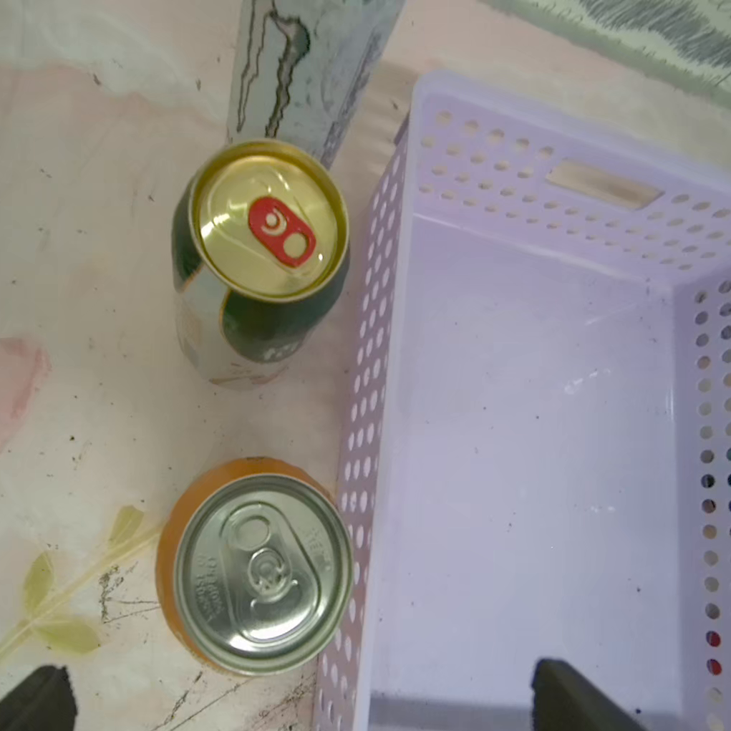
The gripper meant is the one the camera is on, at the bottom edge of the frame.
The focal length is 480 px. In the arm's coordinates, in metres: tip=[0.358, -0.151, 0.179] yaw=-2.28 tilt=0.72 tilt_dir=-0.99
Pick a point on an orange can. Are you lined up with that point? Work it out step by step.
Orange can: at (264, 573)
Where the gripper would land, going straight down: (261, 639)
Gap right in the picture: about 0.001 m
Gap up in the picture: about 0.018 m
Picture right, in the arm's axes = (cos(yaw), sin(yaw)) = (cos(-2.28), sin(-2.28)) = (-0.651, -0.759)
Picture up, in the arm's axes = (-sin(yaw), cos(yaw)) = (0.759, -0.651)
Move = gap right * picture right + gap up * picture up = 0.001 * (-0.651, -0.759) + 0.018 * (0.759, -0.651) = (0.013, -0.012) m
Target = tip + move = (0.358, -0.151) + (0.013, -0.012) = (0.371, -0.163) m
Length of the move = sqrt(0.013^2 + (-0.012)^2) = 0.018 m
Lined up (within 0.02 m)? 0.018 < 0.02, so yes
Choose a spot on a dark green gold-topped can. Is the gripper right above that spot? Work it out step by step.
Dark green gold-topped can: at (264, 251)
Where the gripper would land, going straight down: (261, 639)
Gap right in the picture: about -0.001 m
Gap up in the picture: about 0.114 m
Picture right, in the arm's axes = (cos(yaw), sin(yaw)) = (cos(-2.28), sin(-2.28)) = (-0.651, -0.759)
Picture up, in the arm's axes = (-sin(yaw), cos(yaw)) = (0.759, -0.651)
Move = gap right * picture right + gap up * picture up = -0.001 * (-0.651, -0.759) + 0.114 * (0.759, -0.651) = (0.087, -0.073) m
Target = tip + move = (0.358, -0.151) + (0.087, -0.073) = (0.445, -0.224) m
Length of the move = sqrt(0.087^2 + (-0.073)^2) = 0.114 m
Lined up (within 0.02 m)? 0.114 >= 0.02, so no
